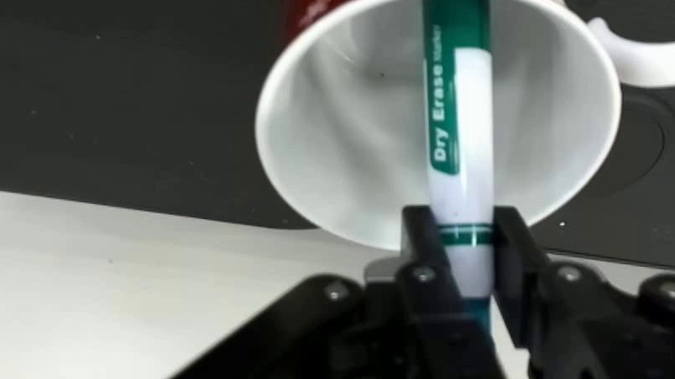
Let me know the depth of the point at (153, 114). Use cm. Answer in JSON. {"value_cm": 27.9}
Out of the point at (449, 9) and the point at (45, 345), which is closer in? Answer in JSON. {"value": "point at (449, 9)"}
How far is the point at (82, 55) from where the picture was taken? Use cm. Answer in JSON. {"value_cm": 25.6}
